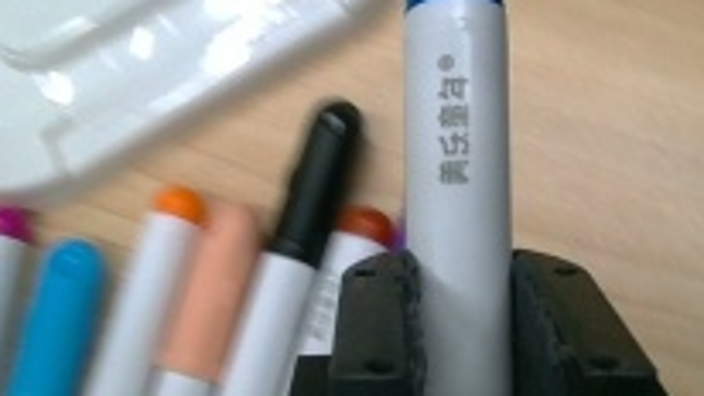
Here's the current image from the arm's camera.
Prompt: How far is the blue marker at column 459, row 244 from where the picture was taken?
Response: About 10.2 centimetres.

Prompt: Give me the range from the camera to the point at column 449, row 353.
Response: It's 9.8 centimetres away.

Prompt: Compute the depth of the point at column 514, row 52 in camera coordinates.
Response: Looks like 21.8 centimetres.

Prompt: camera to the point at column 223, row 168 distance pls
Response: 22.1 centimetres or so.

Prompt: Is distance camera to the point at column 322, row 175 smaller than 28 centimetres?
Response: Yes

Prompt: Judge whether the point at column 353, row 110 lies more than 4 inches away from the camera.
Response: Yes

